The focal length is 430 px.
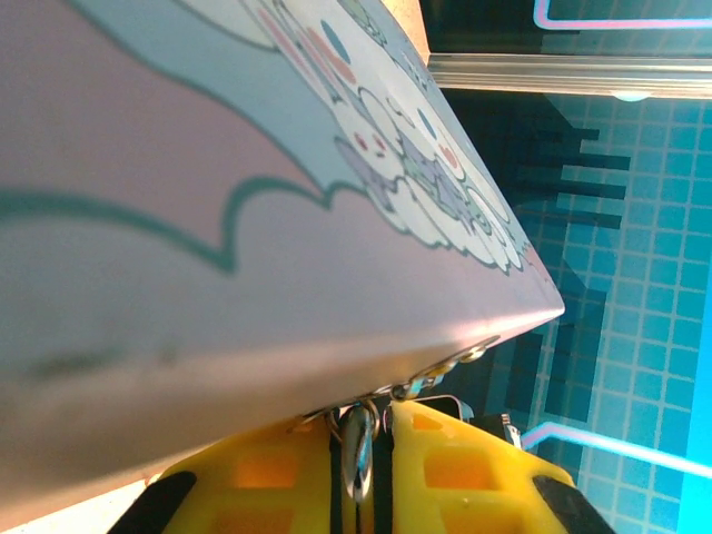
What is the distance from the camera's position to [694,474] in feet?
1.70

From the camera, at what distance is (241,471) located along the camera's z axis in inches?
2.52

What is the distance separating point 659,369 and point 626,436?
0.10m

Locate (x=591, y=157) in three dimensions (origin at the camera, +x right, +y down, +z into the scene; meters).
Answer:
(0.342, -0.158, 0.623)

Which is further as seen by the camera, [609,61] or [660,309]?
[609,61]

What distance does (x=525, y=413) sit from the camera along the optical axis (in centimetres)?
58.6

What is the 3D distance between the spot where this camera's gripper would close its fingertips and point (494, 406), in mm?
566

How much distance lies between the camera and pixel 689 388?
53.6 cm

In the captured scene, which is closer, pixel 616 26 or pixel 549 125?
pixel 616 26

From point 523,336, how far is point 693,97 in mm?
404

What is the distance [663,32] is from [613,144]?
0.14 m

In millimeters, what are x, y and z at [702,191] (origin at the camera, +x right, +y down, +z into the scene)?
(463, -99, 572)

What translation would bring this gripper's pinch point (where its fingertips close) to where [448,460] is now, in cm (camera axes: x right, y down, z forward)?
(1.4, -0.3, -2.4)

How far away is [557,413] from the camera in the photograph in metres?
0.57

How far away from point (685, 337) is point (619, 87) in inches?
14.05

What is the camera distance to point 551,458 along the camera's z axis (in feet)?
1.86

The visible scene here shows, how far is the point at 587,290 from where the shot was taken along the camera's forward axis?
1.944ft

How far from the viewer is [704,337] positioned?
541 millimetres

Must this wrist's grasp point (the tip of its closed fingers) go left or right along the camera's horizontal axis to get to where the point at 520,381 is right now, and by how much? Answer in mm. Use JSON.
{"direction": "right", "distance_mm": 226}

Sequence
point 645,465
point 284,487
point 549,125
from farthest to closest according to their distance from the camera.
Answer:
point 549,125, point 645,465, point 284,487

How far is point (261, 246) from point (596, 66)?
725 millimetres

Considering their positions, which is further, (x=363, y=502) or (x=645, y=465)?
(x=645, y=465)

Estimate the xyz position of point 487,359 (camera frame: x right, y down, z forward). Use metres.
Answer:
(0.188, 0.133, 0.614)

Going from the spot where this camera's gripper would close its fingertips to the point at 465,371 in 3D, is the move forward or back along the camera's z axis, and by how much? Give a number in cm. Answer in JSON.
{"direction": "forward", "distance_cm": 52.7}

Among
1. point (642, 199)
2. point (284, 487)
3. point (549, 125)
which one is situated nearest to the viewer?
point (284, 487)

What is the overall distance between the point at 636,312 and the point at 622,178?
18.8cm

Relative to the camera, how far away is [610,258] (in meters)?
0.59
